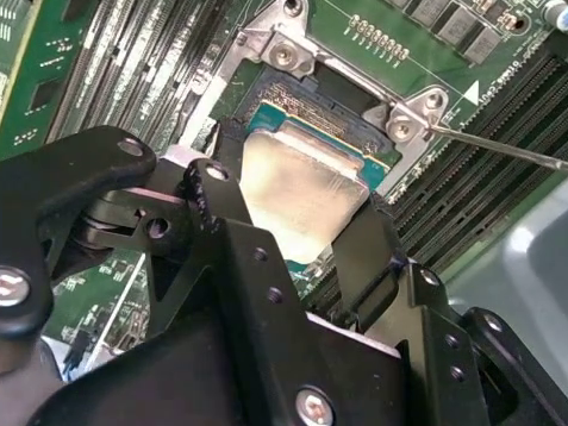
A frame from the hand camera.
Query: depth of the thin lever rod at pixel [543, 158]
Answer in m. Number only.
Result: 0.116
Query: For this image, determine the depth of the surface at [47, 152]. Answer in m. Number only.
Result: 0.087
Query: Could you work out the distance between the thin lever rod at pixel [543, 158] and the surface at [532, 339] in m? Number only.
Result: 0.076
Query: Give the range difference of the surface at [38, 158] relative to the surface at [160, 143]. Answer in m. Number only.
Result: -0.078
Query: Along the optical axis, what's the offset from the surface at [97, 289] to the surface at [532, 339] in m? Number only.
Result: -0.044
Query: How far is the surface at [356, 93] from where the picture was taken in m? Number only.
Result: 0.154
